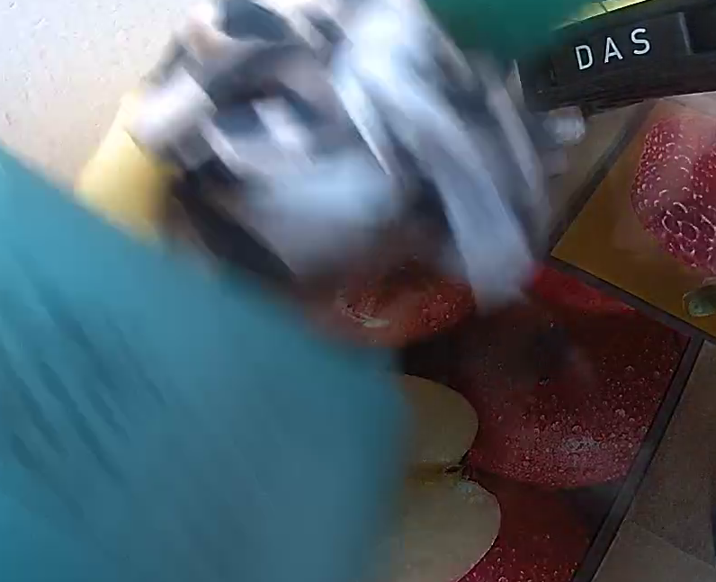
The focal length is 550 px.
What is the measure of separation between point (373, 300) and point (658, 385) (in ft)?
0.252

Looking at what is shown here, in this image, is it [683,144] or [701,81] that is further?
[683,144]

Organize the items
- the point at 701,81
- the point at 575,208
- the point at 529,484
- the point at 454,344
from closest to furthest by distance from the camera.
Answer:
the point at 701,81 < the point at 529,484 < the point at 454,344 < the point at 575,208

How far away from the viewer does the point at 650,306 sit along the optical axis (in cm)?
13.0

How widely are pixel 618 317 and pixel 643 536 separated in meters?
0.057

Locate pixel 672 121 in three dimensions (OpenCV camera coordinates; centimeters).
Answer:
(11.2, -6.6, 17.5)

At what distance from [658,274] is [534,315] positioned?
39 mm

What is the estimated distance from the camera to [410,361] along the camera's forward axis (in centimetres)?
13.5

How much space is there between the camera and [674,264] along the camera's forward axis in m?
0.136

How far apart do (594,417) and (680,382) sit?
0.96 inches

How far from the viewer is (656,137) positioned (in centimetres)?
17.1

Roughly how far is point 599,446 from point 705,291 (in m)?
0.057

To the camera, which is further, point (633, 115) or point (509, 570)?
point (633, 115)

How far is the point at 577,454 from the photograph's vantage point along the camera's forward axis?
112 mm

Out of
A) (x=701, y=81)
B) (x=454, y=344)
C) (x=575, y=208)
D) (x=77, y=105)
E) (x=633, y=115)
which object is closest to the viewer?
(x=701, y=81)

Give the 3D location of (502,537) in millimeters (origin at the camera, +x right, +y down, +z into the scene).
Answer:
(29, 51, 104)

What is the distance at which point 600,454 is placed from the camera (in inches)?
4.34

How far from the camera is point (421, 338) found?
0.138 m

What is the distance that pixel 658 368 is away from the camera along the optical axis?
0.391ft

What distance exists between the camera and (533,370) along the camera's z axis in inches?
4.99

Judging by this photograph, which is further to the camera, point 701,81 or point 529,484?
point 529,484

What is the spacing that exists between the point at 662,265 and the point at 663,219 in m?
0.019

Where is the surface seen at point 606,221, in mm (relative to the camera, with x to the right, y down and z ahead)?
(72, -22, 151)
